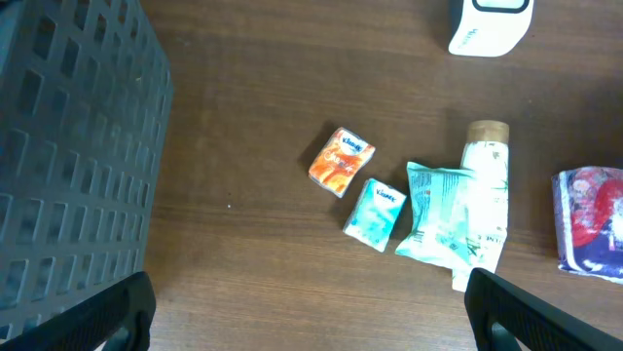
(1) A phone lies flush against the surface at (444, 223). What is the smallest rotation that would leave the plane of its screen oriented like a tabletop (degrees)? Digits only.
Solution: 10
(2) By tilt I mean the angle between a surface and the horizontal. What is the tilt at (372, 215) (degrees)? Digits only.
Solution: 4
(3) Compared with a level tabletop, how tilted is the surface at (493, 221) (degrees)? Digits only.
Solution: 14
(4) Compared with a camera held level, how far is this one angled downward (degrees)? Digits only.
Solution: 78
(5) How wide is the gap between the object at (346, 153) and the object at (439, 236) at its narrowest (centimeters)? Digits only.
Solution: 5
